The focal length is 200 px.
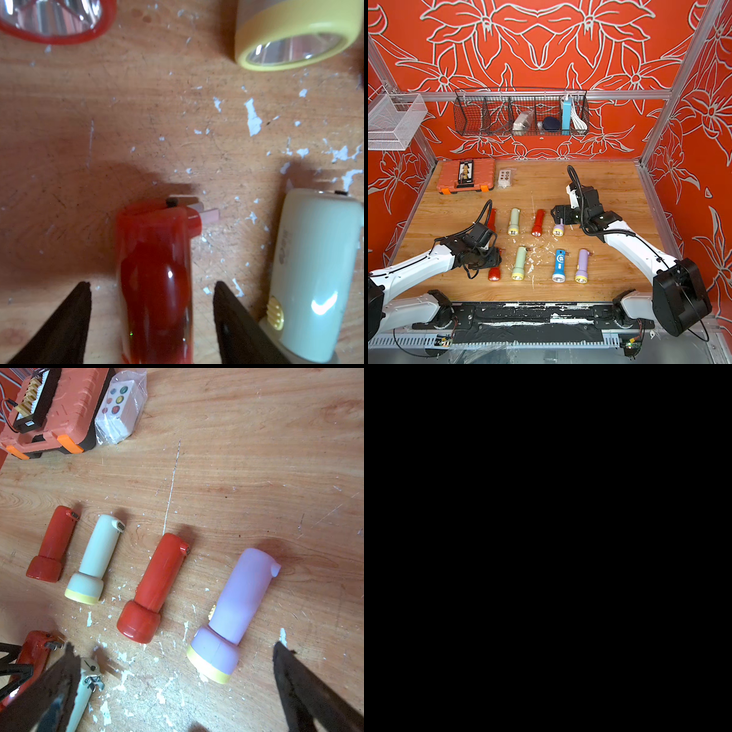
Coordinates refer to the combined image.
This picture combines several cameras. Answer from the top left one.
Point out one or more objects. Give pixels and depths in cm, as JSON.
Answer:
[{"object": "red flashlight", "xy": [155, 283], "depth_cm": 8.0}, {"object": "cream flashlight", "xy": [313, 267], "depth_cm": 12.8}]

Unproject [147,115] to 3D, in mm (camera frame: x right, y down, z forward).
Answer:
(-18, -32, 102)

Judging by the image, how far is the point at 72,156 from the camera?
0.300 ft

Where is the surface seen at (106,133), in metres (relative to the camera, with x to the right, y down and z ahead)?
(-0.038, -0.023, 0.096)

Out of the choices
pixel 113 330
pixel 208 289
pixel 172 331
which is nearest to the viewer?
pixel 172 331

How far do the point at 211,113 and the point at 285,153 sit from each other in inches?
2.28

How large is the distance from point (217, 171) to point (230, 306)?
2.59 inches

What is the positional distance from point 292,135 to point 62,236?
14.6cm

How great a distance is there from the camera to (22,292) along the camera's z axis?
94 millimetres

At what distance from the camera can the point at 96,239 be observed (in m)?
0.104

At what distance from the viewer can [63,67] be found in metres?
0.083

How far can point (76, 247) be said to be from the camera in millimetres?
101

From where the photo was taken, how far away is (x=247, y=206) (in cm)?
13.8

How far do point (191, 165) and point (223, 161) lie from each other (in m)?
0.020

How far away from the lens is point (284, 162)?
14.2 cm

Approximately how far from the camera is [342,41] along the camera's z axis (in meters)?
0.092

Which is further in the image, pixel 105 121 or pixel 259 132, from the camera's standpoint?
pixel 259 132

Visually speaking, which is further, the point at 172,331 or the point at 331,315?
the point at 331,315
